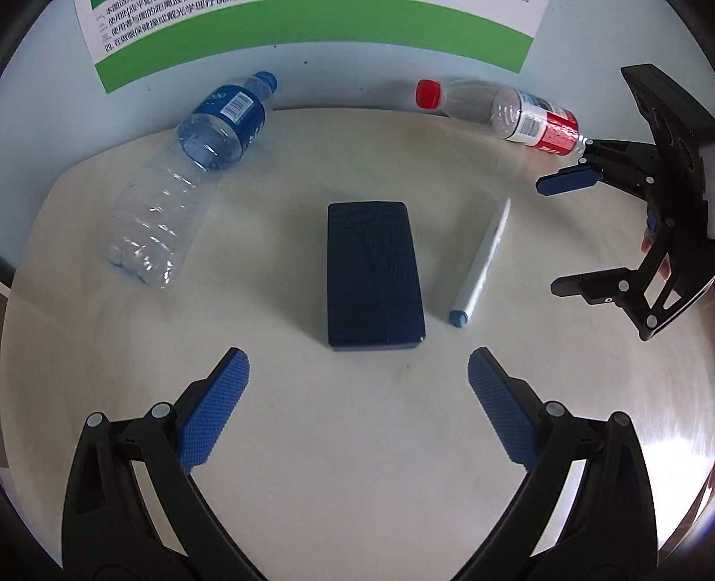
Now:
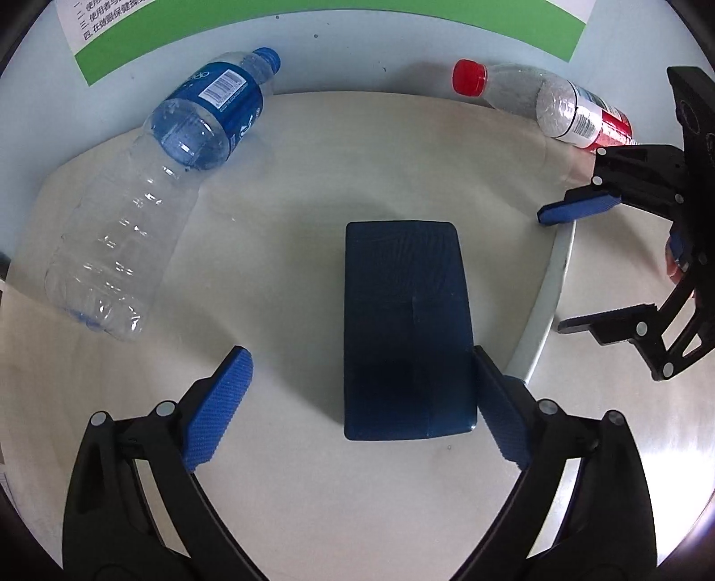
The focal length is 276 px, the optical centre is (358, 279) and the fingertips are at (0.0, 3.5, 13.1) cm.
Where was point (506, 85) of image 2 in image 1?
[461, 97]
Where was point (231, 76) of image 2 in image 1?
[242, 97]
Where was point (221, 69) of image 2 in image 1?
[234, 91]
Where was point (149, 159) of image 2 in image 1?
[178, 161]
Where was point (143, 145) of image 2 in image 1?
[173, 150]
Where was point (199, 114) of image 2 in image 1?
[220, 127]
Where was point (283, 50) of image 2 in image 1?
[279, 73]
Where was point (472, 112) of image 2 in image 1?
[431, 122]
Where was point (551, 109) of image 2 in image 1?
[498, 115]
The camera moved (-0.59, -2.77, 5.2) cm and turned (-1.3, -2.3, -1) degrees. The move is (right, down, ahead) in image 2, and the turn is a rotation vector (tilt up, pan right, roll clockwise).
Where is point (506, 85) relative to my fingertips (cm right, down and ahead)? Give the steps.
Match in image 1: (461, 97)
Lens distortion: too large to triangulate
Depth ≈ 16.3 cm
Right of the camera ≈ 12.4 cm
Down from the camera ≈ -16.4 cm
From the fingertips = (right, down, depth) − fingertips = (12.4, -16.4, 16.3) − (0.0, 3.5, 13.1) = (12.4, -19.9, 3.2) cm
Between the fingers? no
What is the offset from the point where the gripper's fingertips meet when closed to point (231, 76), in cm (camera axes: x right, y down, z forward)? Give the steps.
Match in image 1: (242, 97)
Lens distortion: too large to triangulate
Depth ≈ 12.3 cm
Right of the camera ≈ -7.9 cm
Down from the camera ≈ -12.7 cm
From the fingertips = (right, down, depth) − fingertips = (-7.9, -12.7, 12.3) − (0.0, 3.5, 13.1) = (-7.9, -16.2, -0.8) cm
Between the fingers? no
